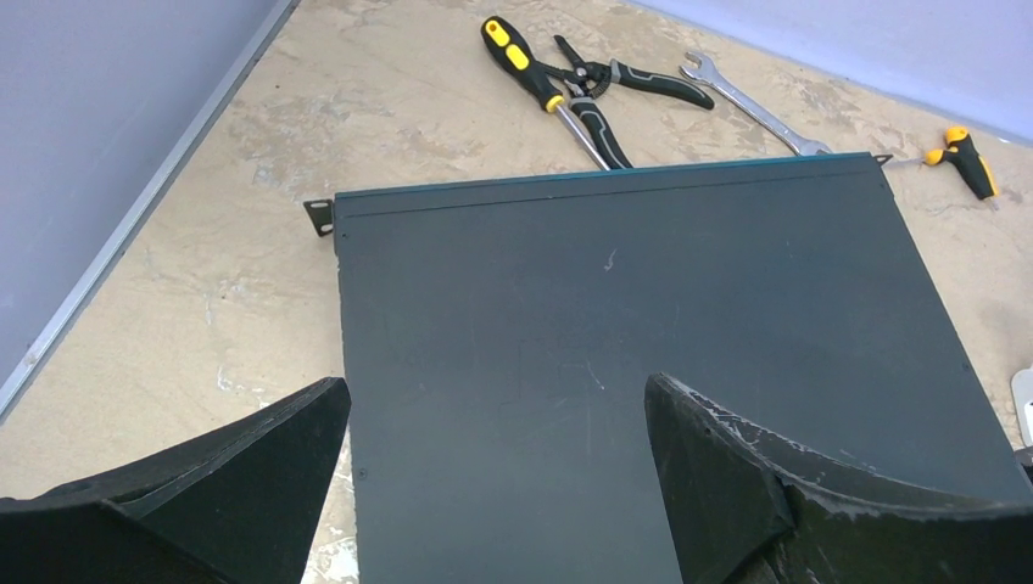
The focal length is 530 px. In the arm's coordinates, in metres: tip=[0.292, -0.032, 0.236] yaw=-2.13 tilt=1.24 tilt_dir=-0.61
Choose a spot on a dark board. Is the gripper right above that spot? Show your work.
Dark board: at (726, 274)
Going straight down, the gripper lands at: (468, 455)
Gap right in the image ≈ 0.182 m
Gap up in the image ≈ 0.129 m
Image right, in the arm's axes = (cos(yaw), sin(yaw)) = (cos(-2.13), sin(-2.13)) = (-0.531, -0.848)
Image up, in the arm's axes = (-sin(yaw), cos(yaw)) = (0.848, -0.531)
Move = gap right × image right + gap up × image up = 0.182 × (-0.531, -0.848) + 0.129 × (0.848, -0.531) = (0.013, -0.223) m
New position = tip + move = (0.292, -0.032) + (0.013, -0.223) = (0.305, -0.255) m
Distance to move = √(0.013² + (-0.223)²) = 0.223 m
Lined up (within 0.02 m)? 0.223 ≥ 0.02, so no
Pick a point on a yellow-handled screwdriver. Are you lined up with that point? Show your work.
Yellow-handled screwdriver: at (503, 41)
Going straight down, the gripper lands at: (468, 455)
Gap right in the image ≈ 0.016 m
Gap up in the image ≈ 0.346 m
Image right, in the arm's axes = (cos(yaw), sin(yaw)) = (cos(-2.13), sin(-2.13)) = (-0.531, -0.848)
Image up, in the arm's axes = (-sin(yaw), cos(yaw)) = (0.848, -0.531)
Move = gap right × image right + gap up × image up = 0.016 × (-0.531, -0.848) + 0.346 × (0.848, -0.531) = (0.285, -0.197) m
New position = tip + move = (0.292, -0.032) + (0.285, -0.197) = (0.577, -0.229) m
Distance to move = √(0.285² + (-0.197)²) = 0.346 m
Lined up (within 0.02 m)? 0.346 ≥ 0.02, so no
